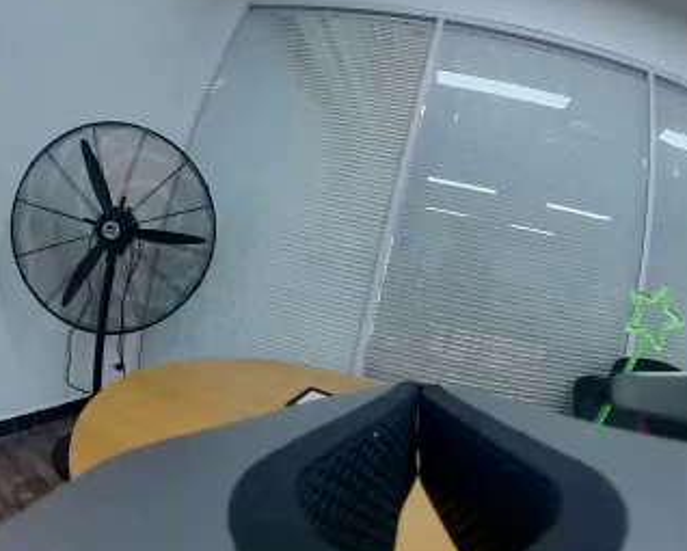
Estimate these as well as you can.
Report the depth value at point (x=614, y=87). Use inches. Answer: roughly 40.4in
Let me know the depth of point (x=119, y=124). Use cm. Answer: roughly 103.7cm
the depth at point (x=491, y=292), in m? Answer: roughly 1.185m
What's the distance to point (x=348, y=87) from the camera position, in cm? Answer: roughly 134.4cm
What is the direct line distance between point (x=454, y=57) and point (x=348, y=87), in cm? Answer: roughly 51.6cm
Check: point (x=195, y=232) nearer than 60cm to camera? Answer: no
